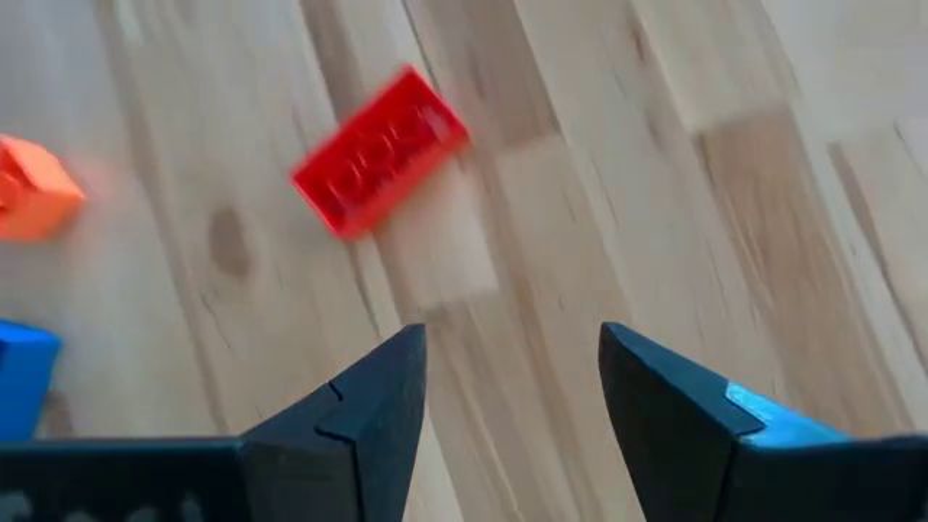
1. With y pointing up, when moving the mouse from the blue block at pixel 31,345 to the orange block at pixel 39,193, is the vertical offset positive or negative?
Positive.
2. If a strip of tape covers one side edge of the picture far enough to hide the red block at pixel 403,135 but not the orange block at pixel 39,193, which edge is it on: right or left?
Right.
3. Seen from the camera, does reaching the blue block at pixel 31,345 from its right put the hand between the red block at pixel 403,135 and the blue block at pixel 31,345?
Yes.
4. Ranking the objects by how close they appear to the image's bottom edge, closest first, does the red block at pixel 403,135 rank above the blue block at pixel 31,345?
No.
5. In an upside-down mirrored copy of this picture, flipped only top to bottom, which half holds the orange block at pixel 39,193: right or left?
Left.
